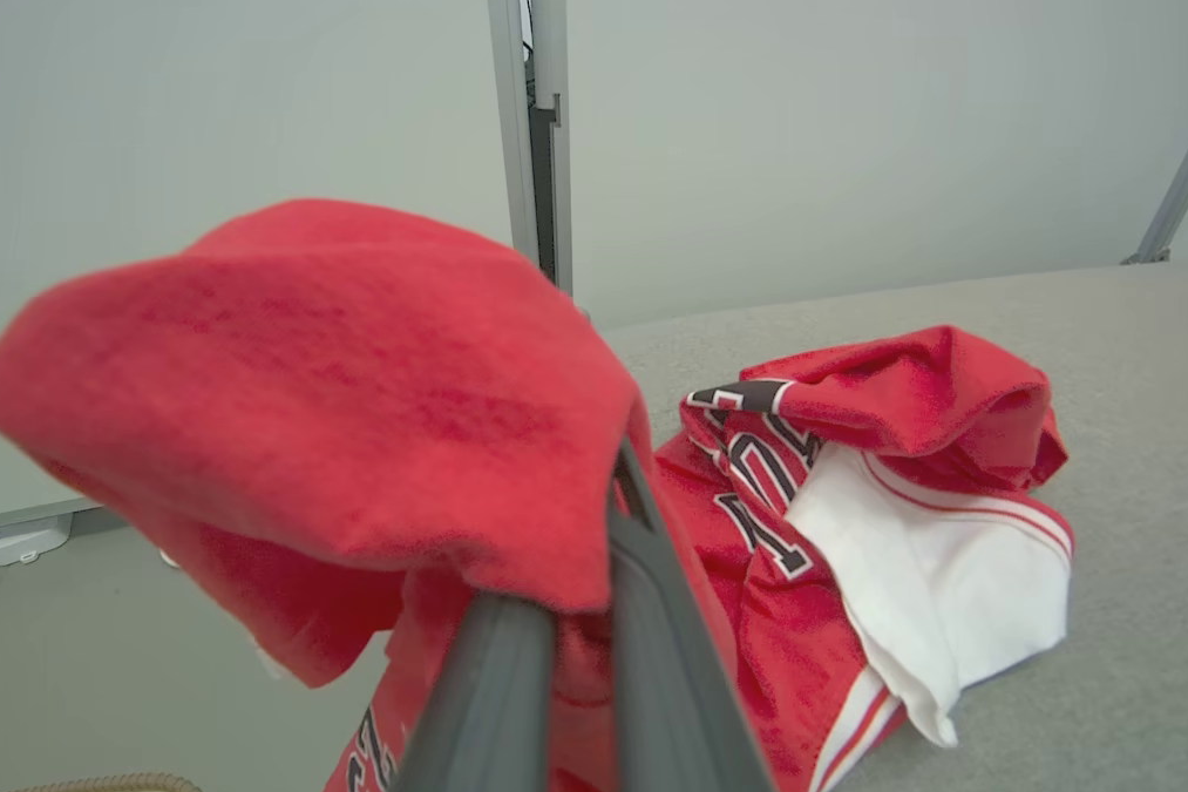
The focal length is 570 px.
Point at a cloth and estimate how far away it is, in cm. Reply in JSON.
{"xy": [855, 464], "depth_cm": 25.8}
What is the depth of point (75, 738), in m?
0.57
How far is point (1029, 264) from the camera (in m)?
0.95
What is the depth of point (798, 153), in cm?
72.3
